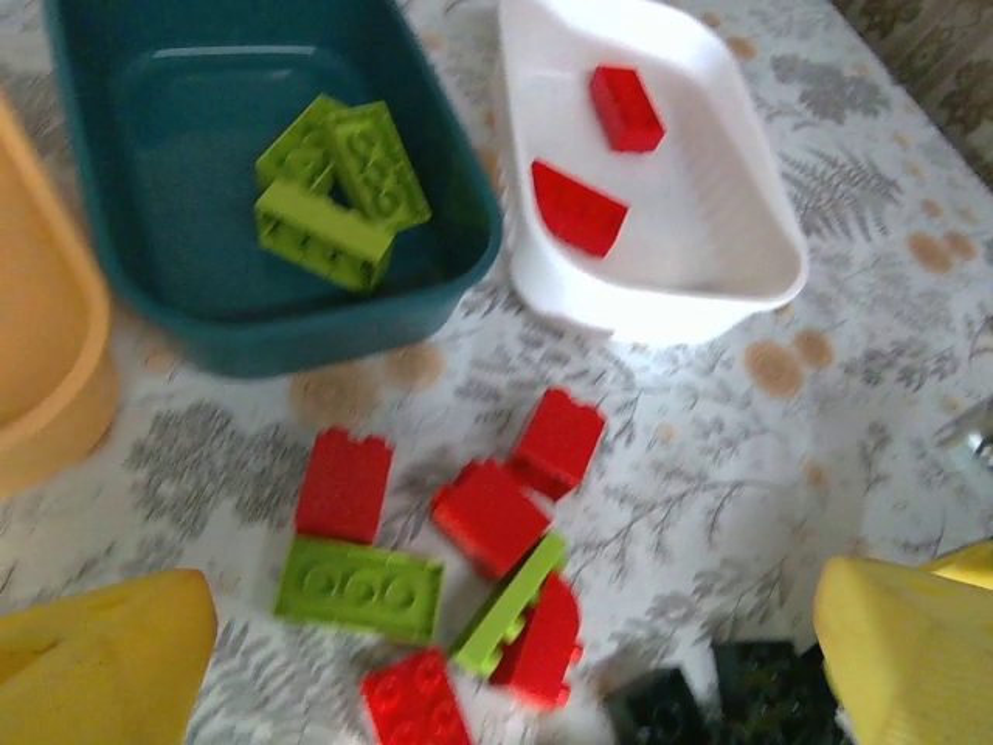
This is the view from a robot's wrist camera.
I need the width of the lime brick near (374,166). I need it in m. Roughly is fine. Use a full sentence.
Measured across, the lime brick near (374,166) comes to 0.04 m.
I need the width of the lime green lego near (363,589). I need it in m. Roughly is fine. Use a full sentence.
Measured across, the lime green lego near (363,589) comes to 0.03 m.
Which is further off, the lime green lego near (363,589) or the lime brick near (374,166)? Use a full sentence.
When the lime green lego near (363,589) and the lime brick near (374,166) are compared by camera distance, the farther is the lime brick.
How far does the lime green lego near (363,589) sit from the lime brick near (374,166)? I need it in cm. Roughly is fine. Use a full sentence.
The vector from the lime brick near (374,166) to the lime green lego near (363,589) has a length of 21 cm.
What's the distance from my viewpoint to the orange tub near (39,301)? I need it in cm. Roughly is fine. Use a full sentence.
Looking through the camera, the orange tub near (39,301) is about 26 cm away.
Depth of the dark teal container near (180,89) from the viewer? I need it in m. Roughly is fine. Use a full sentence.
Measured from the camera, the dark teal container near (180,89) is 0.34 m away.
